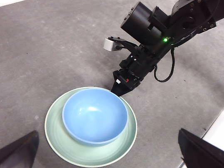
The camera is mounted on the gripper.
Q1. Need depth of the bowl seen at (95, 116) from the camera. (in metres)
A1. roughly 0.441 metres

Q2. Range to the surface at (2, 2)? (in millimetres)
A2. roughly 692 millimetres

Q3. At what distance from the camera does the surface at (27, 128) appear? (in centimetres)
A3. roughly 40.7 centimetres

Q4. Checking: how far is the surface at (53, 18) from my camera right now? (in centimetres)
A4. roughly 68.8 centimetres

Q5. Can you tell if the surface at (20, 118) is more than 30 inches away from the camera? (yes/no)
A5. no

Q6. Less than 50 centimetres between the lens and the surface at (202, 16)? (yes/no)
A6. yes

